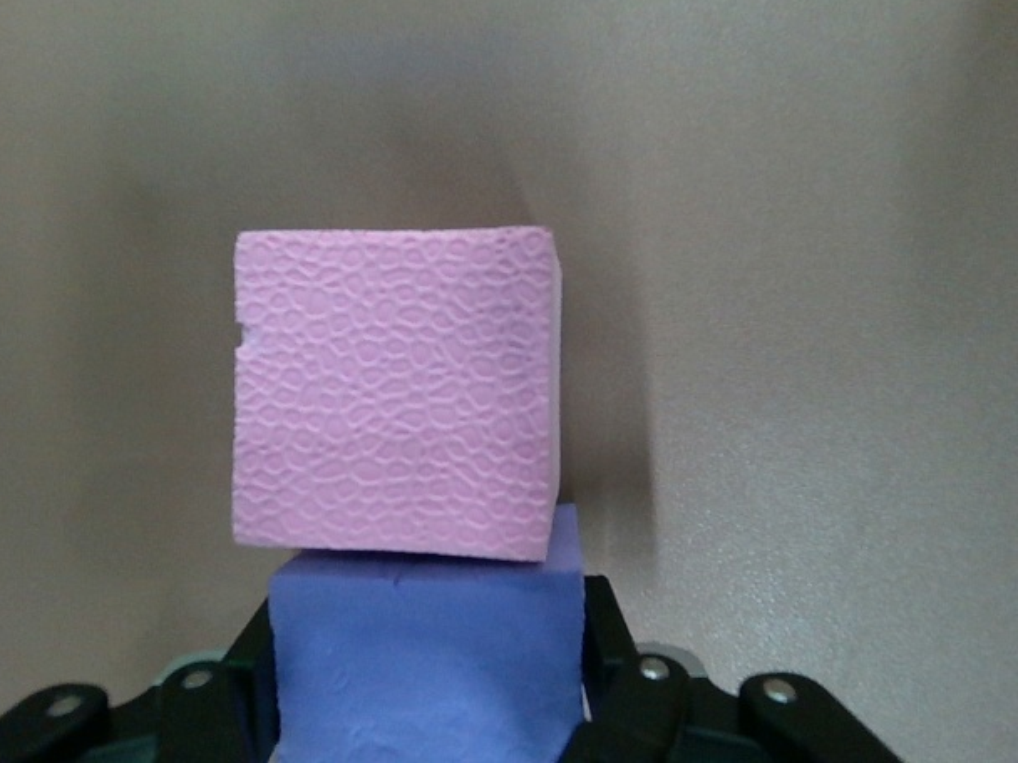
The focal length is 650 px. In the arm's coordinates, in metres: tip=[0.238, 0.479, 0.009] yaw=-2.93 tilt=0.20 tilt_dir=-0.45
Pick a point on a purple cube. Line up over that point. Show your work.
Purple cube: at (427, 655)
Where the gripper would land: (443, 599)
Gap right in the image ~ 0.006 m (measured parallel to the ground, though from here the point appears left of the landing spot)
Gap up in the image ~ 0.006 m (measured parallel to the ground, though from here the point appears below the landing spot)
Image right, in the arm's axes = (cos(yaw), sin(yaw)) = (cos(-2.93), sin(-2.93)) = (-0.978, -0.210)
Image up, in the arm's axes = (-sin(yaw), cos(yaw)) = (0.210, -0.978)
Move = gap right * image right + gap up * image up = 0.006 * (-0.978, -0.210) + 0.006 * (0.210, -0.978) = (-0.005, -0.007) m
Target = tip + move = (0.238, 0.479) + (-0.005, -0.007) = (0.233, 0.472) m
Distance to move = sqrt((-0.005)**2 + (-0.007)**2) = 0.009 m
Already lined up (within 0.02 m)? 0.009 < 0.02, so yes
